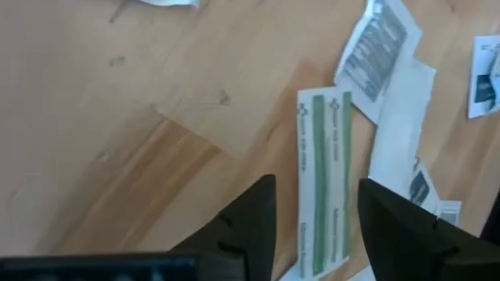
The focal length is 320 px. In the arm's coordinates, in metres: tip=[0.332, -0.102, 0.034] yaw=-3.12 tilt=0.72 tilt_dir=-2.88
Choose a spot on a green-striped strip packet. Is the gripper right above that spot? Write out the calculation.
Green-striped strip packet: pixel (325, 153)
Going straight down, the gripper lands at: (276, 174)
Error right in the image ≈ 0.026 m
Error up in the image ≈ 0.005 m
Image right, in the arm's axes = (cos(yaw), sin(yaw)) = (cos(-3.12), sin(-3.12)) = (-1.000, -0.022)
Image up, in the arm's axes = (-sin(yaw), cos(yaw)) = (0.022, -1.000)
Move = error right × image right + error up × image up = 0.026 × (-1.000, -0.022) + 0.005 × (0.022, -1.000) = (-0.026, -0.006) m
Target = tip + move = (0.332, -0.102) + (-0.026, -0.006) = (0.306, -0.108) m
Distance to move = √((-0.026)² + (-0.006)²) = 0.027 m
Lined up (within 0.02 m)? 0.027 ≥ 0.02, so no
